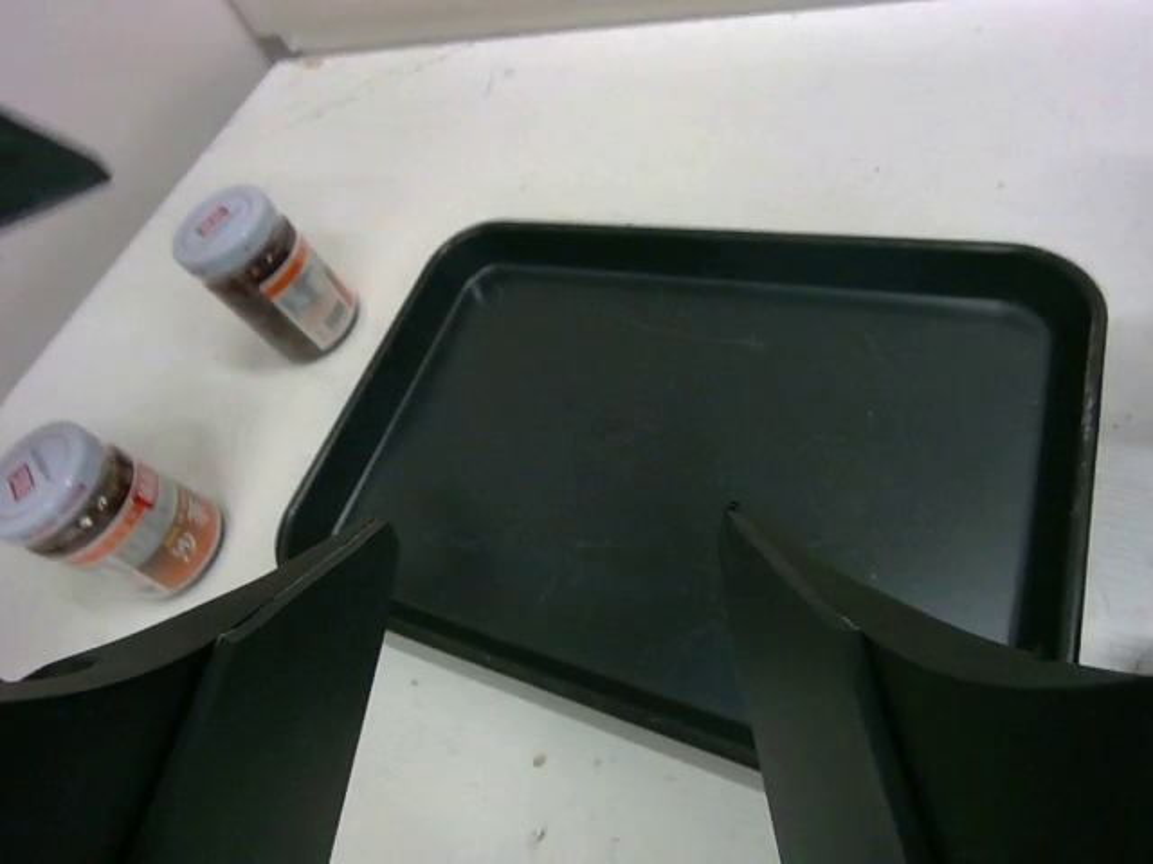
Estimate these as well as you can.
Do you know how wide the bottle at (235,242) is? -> That'd be about 0.056 meters.
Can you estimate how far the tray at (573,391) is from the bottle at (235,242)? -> About 0.199 meters.
